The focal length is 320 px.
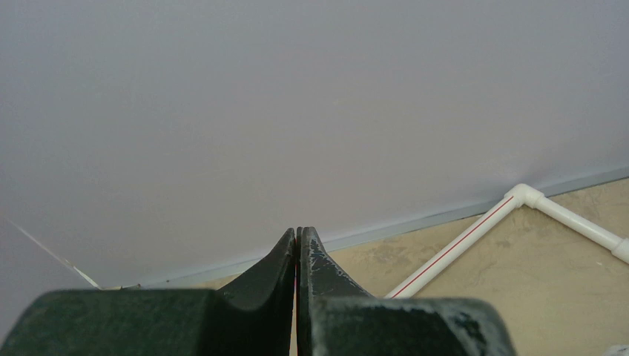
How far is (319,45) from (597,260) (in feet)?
1.780

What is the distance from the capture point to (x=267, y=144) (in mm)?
453

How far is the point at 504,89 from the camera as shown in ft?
1.521

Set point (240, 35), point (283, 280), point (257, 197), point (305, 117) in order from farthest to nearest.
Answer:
point (257, 197), point (305, 117), point (240, 35), point (283, 280)

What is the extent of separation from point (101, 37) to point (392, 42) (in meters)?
0.325

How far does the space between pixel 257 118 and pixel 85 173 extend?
9.79 inches

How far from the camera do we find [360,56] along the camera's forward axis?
39.4cm

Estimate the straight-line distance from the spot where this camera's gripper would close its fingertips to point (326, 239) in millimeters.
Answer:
471

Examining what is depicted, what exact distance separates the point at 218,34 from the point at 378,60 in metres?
0.193

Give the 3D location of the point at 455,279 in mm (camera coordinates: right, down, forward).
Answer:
(221, 159, 515)

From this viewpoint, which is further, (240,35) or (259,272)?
(240,35)

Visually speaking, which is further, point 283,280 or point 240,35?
point 240,35

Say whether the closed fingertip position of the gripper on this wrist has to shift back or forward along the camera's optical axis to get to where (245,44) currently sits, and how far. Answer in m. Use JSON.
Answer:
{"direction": "forward", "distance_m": 0.213}

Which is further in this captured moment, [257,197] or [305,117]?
[257,197]

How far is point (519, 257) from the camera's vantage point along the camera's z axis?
1.717 ft

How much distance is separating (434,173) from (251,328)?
54.7 cm

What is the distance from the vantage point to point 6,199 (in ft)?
1.421

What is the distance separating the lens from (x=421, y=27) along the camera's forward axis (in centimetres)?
38.3

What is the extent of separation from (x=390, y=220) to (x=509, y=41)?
0.346 meters

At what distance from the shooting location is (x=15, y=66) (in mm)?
333

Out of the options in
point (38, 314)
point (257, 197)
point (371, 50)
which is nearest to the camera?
point (38, 314)

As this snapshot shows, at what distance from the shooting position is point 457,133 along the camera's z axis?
50.2 cm

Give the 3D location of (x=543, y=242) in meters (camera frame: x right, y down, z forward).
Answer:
(0.382, 0.104, 0.537)

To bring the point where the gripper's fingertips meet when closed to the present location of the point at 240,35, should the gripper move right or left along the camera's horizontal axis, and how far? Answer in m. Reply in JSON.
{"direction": "left", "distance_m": 0.080}

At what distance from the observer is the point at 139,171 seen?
1.457ft

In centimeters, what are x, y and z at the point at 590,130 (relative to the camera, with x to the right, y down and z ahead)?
(47.8, -9.0, 55.6)

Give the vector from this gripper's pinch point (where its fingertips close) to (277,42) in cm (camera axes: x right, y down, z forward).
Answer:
(-4.1, -18.5, 21.8)
